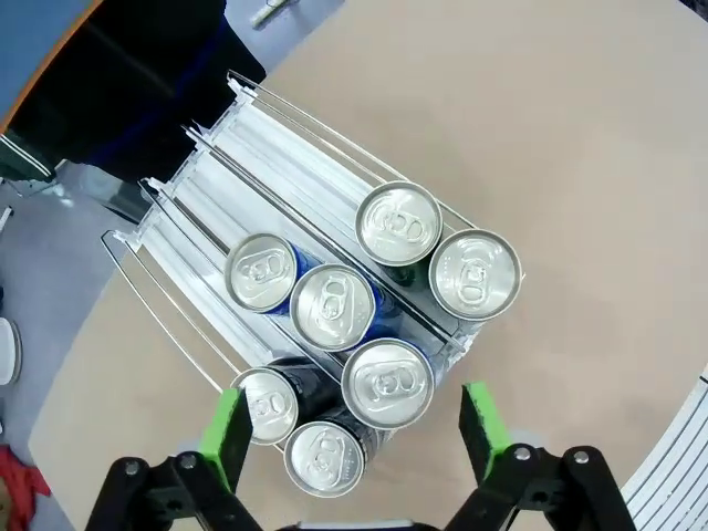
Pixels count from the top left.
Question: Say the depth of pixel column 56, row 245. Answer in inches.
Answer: 66.5 inches.

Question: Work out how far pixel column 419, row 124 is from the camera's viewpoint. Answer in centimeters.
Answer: 38.7 centimeters.

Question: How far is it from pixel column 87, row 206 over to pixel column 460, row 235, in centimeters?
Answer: 205.4 centimeters.

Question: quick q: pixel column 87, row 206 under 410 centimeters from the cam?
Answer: Yes.

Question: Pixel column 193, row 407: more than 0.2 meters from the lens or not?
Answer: Yes.

